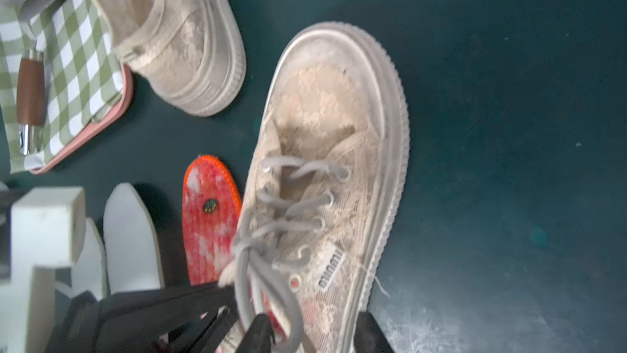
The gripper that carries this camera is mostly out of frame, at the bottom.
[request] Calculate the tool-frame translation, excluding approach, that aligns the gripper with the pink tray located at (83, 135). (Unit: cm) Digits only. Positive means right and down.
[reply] -26.3, 2.7
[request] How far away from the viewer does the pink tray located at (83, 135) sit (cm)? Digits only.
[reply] 33.6
